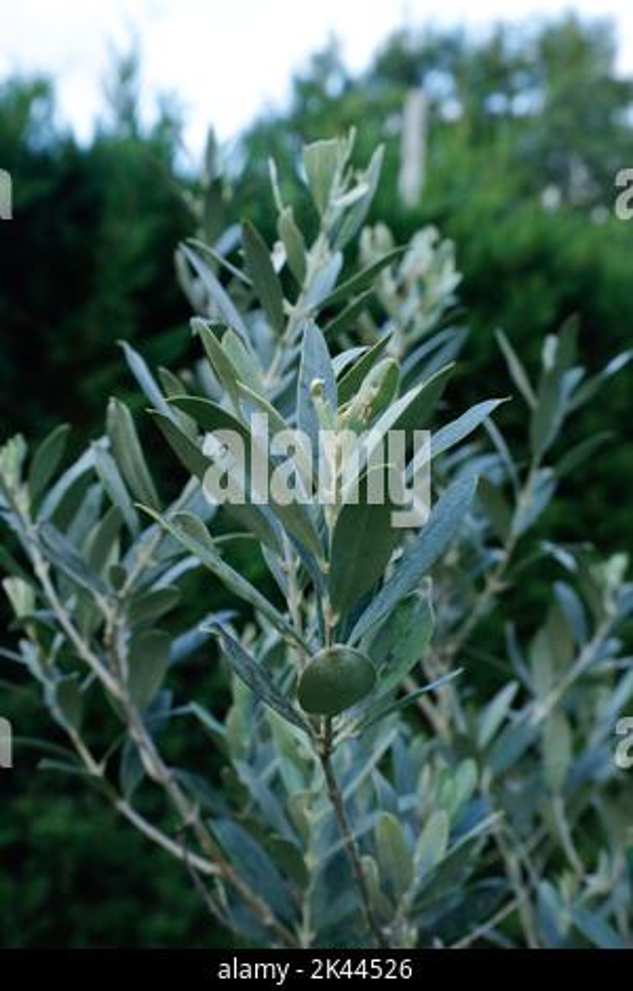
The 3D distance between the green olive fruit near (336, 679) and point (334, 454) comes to 6cm.
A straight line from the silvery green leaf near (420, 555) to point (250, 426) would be 6cm long.
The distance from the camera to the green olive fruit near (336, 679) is 50cm.
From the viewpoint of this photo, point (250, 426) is 51cm away.
